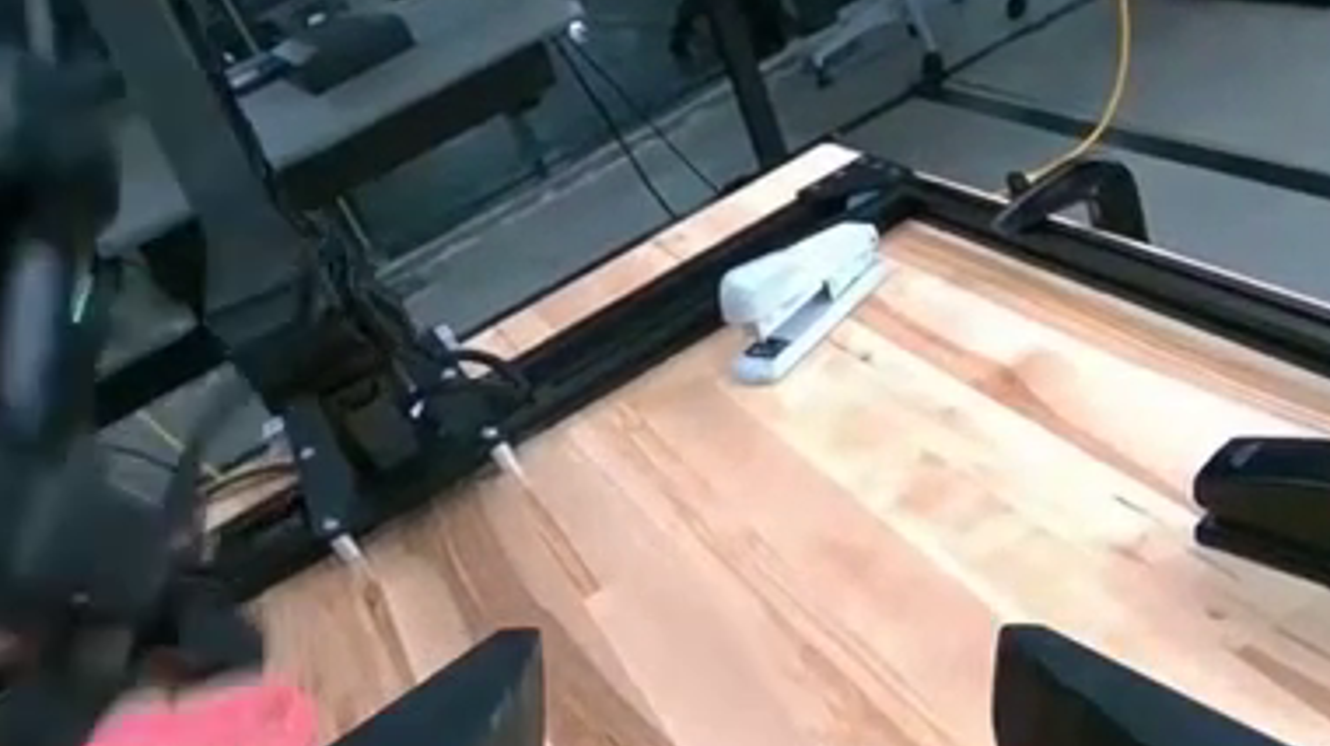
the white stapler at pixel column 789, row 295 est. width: 6 cm
